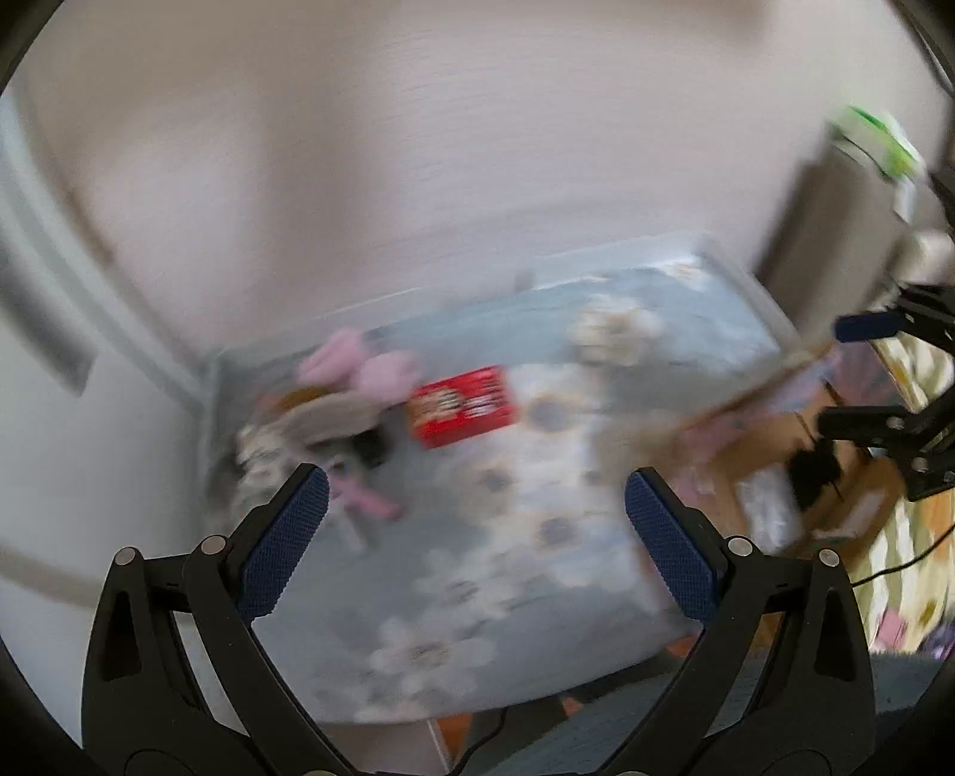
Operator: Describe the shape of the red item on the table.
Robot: Rectangular box
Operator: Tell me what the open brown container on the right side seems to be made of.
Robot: Cardboard
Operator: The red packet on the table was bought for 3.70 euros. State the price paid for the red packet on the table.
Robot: The red packet cost 3.70 euros.
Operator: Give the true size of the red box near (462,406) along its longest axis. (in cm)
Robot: 10.4 cm.
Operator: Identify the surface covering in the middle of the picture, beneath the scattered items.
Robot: It is a grey-blue tablecloth with a white flower pattern.
